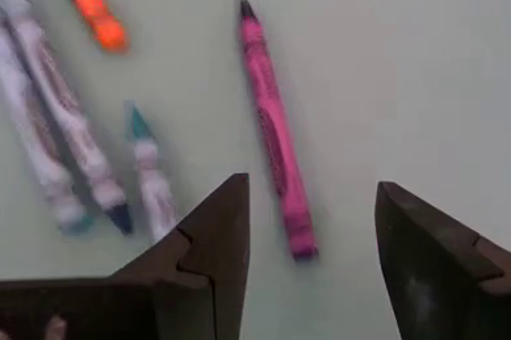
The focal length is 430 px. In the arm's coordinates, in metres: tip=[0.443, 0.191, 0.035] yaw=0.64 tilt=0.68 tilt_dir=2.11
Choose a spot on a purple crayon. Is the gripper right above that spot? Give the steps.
Purple crayon: at (273, 133)
Where the gripper would land: (299, 214)
Gap right in the picture ≈ -0.009 m
Gap up in the picture ≈ 0.027 m
Picture right, in the arm's axes = (cos(yaw), sin(yaw)) = (cos(0.64), sin(0.64)) = (0.802, 0.597)
Picture up, in the arm's axes = (-sin(yaw), cos(yaw)) = (-0.597, 0.802)
Move = gap right × picture right + gap up × picture up = -0.009 × (0.802, 0.597) + 0.027 × (-0.597, 0.802) = (-0.023, 0.016) m
New position = tip + move = (0.443, 0.191) + (-0.023, 0.016) = (0.420, 0.207) m
Length of the move = √((-0.023)² + 0.016²) = 0.028 m
Lined up (within 0.02 m)? 0.028 ≥ 0.02, so no
